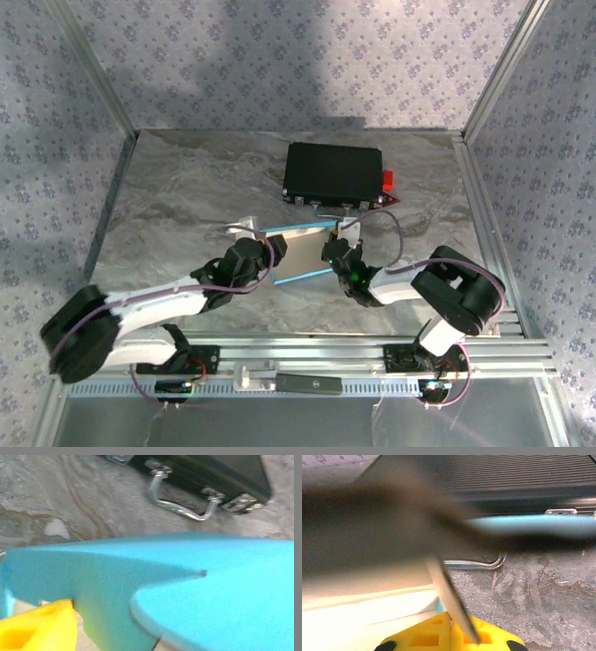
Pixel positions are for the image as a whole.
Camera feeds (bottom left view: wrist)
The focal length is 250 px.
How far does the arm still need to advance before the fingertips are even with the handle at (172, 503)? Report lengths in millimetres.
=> The fingertips would draw level with the handle at (172, 503) after a forward move of 217 mm.
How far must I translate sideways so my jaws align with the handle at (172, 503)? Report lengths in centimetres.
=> The side-to-side move that centers the gripper on the handle at (172, 503) is 4.3 cm to the right.
